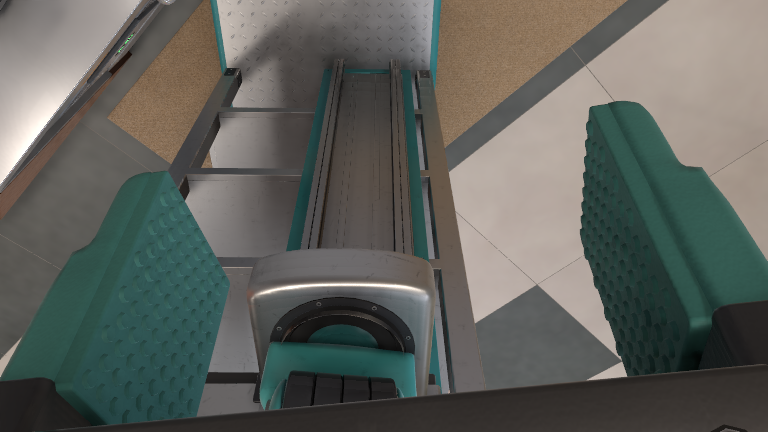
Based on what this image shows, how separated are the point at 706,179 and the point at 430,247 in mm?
1099

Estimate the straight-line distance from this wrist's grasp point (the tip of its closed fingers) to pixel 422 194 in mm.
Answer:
905

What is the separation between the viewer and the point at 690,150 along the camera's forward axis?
1.808 metres

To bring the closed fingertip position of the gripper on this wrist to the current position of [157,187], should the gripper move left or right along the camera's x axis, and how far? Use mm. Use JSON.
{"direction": "left", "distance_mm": 47}

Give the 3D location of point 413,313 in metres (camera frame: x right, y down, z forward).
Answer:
(0.026, 0.087, 0.522)

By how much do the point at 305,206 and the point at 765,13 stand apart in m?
1.386

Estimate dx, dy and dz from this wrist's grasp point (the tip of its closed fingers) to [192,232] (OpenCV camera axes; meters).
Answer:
(-0.043, 0.006, 0.000)

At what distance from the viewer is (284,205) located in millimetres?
1127

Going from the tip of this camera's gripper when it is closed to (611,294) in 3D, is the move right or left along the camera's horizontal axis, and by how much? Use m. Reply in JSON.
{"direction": "right", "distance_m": 0.044}

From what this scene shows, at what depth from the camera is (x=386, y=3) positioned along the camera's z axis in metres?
1.403

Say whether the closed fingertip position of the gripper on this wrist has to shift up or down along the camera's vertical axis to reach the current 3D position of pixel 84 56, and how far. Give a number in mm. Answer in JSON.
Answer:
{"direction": "up", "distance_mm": 175}

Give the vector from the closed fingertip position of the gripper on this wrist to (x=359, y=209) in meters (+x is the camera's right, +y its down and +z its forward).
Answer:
(-0.042, -0.009, 0.866)

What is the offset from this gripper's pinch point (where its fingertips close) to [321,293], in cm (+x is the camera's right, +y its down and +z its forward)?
(-5.5, 7.0, 37.6)

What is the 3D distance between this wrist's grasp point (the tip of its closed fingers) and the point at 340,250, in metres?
0.404

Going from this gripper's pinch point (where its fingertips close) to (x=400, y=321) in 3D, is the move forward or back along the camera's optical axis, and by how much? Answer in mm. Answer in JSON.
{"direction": "forward", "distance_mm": 394}

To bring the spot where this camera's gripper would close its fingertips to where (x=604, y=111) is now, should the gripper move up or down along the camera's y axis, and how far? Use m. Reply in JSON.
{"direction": "up", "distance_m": 0.017}

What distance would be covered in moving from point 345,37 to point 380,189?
1.877ft

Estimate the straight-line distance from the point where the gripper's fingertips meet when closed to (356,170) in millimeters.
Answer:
972

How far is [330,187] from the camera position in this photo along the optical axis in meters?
1.051

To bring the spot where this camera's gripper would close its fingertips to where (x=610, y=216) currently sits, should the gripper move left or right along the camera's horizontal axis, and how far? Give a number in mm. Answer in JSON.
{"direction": "right", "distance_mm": 41}
